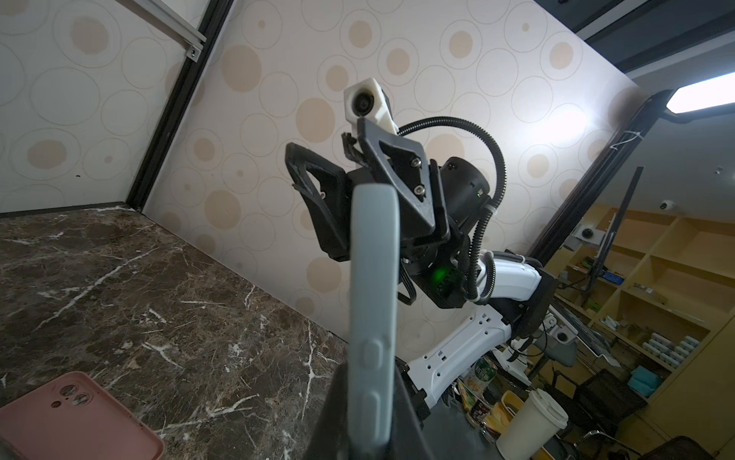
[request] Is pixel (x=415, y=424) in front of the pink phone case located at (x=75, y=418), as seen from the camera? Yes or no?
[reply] yes
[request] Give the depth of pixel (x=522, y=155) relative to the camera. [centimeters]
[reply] Approximately 68.7cm.
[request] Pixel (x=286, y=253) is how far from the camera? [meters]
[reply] Roughly 0.750m.
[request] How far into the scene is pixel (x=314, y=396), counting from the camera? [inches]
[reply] Roughly 19.7in from the viewpoint.
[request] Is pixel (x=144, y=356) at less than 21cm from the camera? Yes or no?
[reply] no
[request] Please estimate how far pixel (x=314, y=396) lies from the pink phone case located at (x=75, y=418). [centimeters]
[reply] I get 32.8cm.
